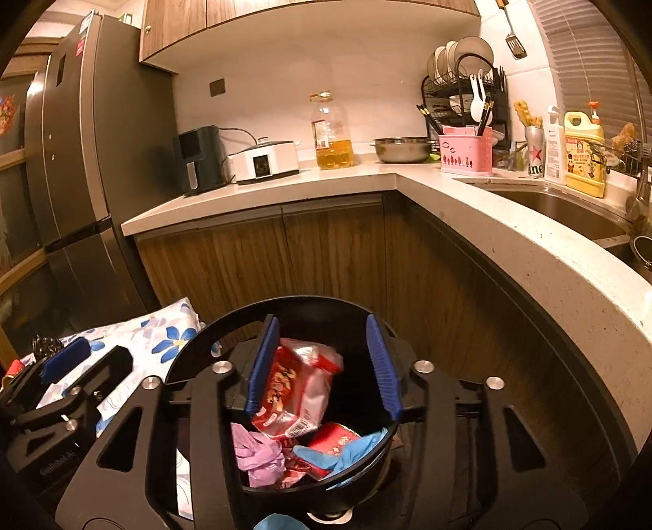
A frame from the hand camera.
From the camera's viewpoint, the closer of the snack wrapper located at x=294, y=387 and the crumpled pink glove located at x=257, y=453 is the crumpled pink glove.
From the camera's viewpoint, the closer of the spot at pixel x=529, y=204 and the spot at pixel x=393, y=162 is the spot at pixel x=529, y=204.
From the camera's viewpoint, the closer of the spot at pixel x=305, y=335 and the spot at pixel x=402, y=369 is the spot at pixel x=402, y=369.
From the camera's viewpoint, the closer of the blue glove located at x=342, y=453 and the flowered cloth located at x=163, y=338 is the blue glove.
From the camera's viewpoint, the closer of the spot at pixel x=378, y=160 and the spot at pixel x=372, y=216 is the spot at pixel x=372, y=216.
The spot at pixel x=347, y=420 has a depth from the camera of 306 mm.
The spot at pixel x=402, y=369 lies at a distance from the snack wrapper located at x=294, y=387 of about 246 mm.
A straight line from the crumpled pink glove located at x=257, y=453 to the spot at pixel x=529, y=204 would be 786 mm long.
